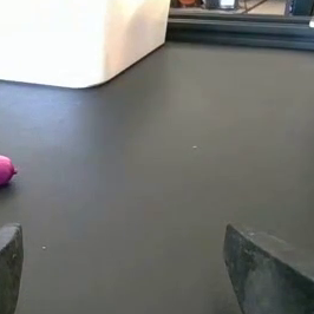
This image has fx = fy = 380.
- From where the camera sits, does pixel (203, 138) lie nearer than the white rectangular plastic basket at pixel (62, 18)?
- Yes
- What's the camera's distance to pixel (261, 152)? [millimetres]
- About 244 mm
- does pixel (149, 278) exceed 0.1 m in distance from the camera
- Yes
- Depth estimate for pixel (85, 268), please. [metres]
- About 0.149 m
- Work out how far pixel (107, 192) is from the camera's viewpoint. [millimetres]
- About 199 mm
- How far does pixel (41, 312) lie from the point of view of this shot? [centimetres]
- About 12.9 cm
